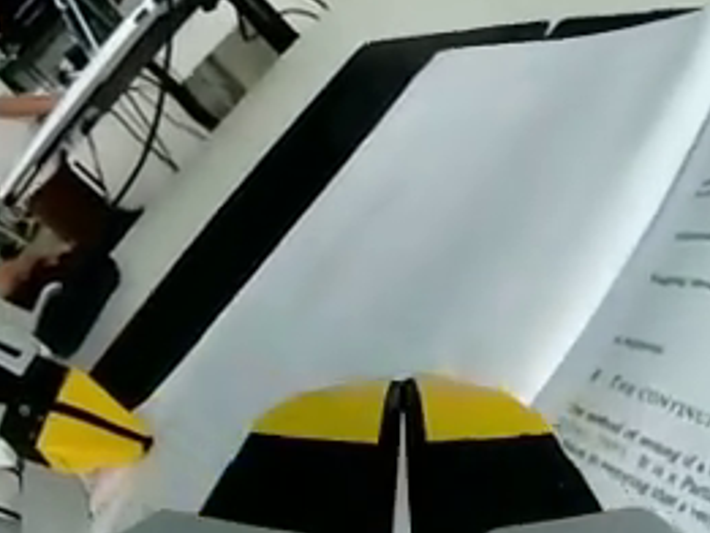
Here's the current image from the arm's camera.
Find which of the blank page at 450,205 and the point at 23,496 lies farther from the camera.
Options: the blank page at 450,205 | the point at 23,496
the point at 23,496

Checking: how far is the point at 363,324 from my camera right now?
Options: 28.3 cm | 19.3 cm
19.3 cm

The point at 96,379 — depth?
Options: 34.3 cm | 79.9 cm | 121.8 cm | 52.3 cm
34.3 cm

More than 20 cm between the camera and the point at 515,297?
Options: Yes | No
No

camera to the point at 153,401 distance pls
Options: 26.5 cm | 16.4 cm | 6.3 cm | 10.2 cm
26.5 cm

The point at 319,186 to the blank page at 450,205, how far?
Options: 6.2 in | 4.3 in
4.3 in

